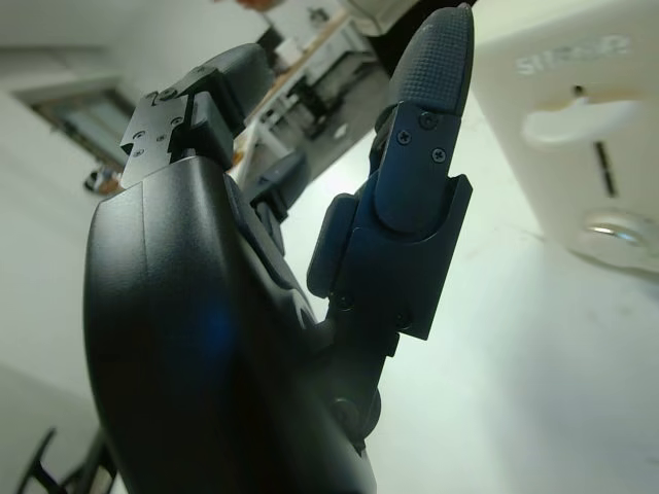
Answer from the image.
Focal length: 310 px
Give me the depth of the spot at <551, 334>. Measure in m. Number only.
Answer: 0.181
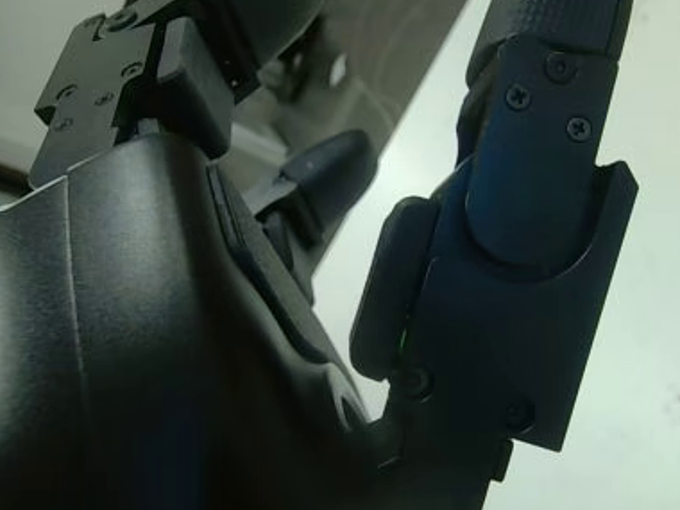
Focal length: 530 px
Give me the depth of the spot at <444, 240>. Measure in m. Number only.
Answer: 0.076
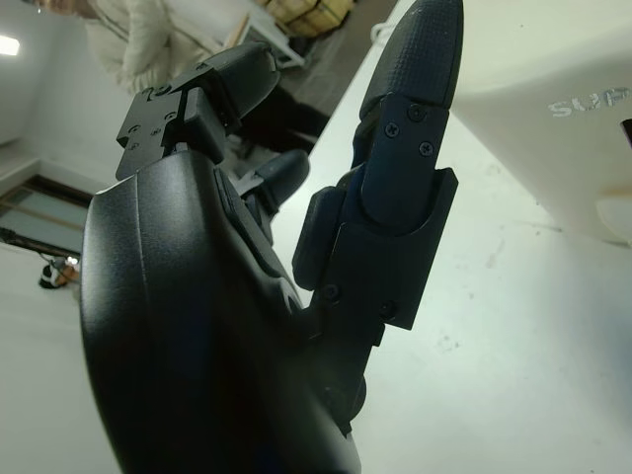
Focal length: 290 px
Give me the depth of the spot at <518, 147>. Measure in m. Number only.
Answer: 0.103
